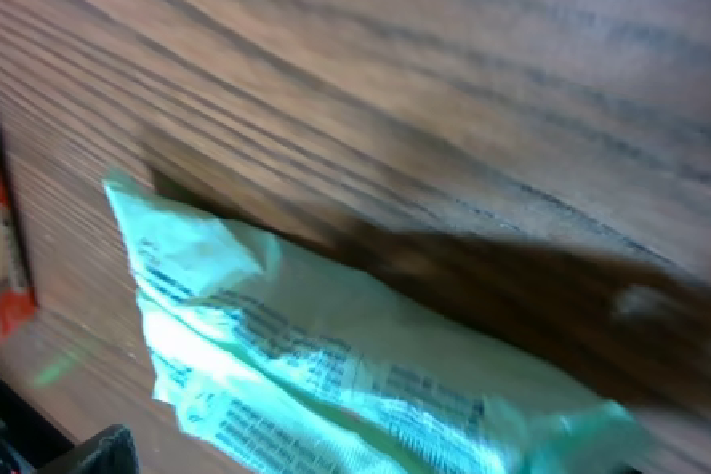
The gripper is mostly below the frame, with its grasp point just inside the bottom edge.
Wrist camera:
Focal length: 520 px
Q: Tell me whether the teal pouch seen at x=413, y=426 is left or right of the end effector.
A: right
